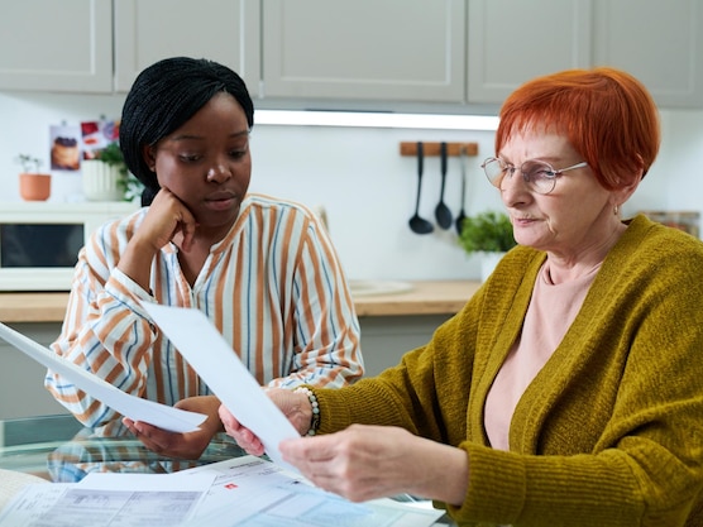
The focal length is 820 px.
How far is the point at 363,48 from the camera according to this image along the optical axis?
2742 mm

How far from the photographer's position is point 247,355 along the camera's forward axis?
1.53 m

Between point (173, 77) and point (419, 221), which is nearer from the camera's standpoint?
point (173, 77)

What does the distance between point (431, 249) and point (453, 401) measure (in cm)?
195

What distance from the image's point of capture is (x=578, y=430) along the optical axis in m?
1.01

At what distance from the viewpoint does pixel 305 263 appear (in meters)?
1.56

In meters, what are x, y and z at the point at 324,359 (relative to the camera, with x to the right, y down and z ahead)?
(-0.05, 0.18, 1.50)

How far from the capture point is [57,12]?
2.56 m

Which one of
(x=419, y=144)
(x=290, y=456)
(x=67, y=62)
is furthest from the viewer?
(x=419, y=144)

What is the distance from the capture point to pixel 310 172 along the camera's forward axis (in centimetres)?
308

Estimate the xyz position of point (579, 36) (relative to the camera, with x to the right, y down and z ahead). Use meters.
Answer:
(0.80, -0.80, 2.87)

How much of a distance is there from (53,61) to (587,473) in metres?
2.27

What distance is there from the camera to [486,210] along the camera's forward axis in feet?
10.5

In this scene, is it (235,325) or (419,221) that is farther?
(419,221)

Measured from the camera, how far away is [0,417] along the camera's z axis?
8.05ft

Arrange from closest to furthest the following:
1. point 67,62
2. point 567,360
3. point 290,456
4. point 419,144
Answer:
point 290,456 < point 567,360 < point 67,62 < point 419,144

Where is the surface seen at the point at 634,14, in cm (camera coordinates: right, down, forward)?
(101, -89, 292)

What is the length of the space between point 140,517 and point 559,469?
1.55 ft

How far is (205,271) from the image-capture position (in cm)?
152

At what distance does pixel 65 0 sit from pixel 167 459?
186 centimetres

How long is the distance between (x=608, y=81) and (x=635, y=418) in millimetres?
425

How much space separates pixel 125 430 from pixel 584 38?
2.19m

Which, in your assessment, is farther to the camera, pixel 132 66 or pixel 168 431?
pixel 132 66
